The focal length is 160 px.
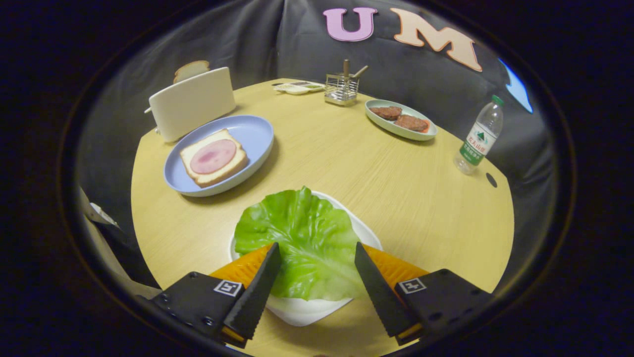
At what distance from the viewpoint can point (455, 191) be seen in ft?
0.744

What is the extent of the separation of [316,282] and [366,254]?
53mm

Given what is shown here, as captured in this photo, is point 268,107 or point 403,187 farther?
point 268,107

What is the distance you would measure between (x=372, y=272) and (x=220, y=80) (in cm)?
48.6

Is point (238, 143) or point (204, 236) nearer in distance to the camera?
point (204, 236)

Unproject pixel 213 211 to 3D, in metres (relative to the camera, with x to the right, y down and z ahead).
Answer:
(-0.143, 0.040, 0.179)

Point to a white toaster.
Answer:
(192,103)

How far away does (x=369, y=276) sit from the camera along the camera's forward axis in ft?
0.325

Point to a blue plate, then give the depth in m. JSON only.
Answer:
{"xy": [249, 131], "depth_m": 0.277}

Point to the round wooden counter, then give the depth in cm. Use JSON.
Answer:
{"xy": [346, 158], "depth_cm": 26.7}

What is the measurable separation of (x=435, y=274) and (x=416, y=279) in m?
0.014

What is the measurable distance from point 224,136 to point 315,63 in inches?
27.81

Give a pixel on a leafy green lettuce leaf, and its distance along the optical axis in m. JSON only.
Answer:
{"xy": [302, 238], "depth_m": 0.148}

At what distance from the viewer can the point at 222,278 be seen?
0.074m

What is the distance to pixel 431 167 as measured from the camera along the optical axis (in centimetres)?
26.3

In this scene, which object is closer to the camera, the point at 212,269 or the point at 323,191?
the point at 212,269

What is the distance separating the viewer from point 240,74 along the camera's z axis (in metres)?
0.585

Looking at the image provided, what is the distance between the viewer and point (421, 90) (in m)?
0.416

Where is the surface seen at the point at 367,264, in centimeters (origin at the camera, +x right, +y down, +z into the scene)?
(3.6, 7.1, 10.8)

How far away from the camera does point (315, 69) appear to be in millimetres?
621

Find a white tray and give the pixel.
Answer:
(307,310)

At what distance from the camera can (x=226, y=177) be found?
7.55 inches
